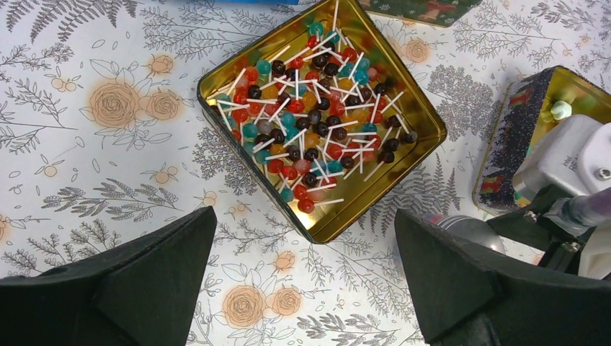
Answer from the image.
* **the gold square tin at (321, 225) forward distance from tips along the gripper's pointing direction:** 8.0 centimeters
